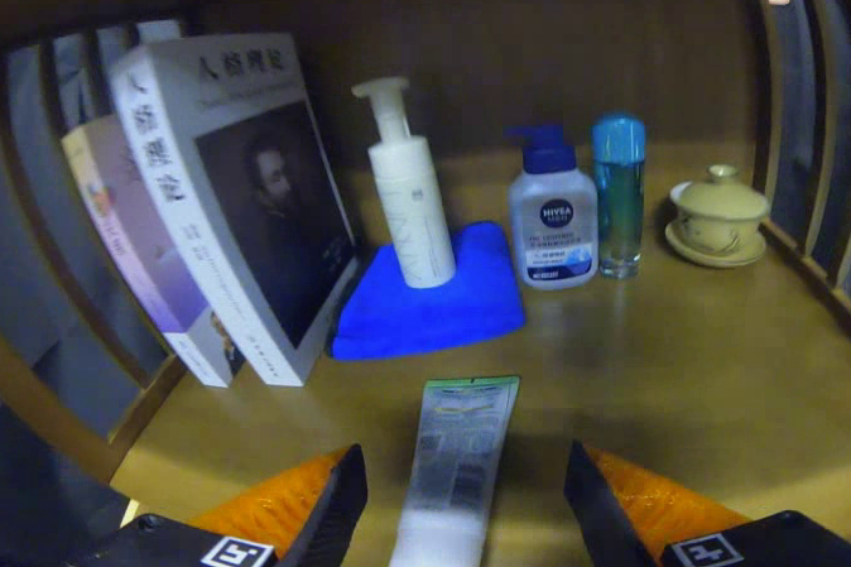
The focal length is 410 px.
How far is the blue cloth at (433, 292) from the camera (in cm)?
30.1
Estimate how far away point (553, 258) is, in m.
0.292
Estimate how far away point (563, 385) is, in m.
0.234
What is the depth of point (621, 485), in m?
0.109
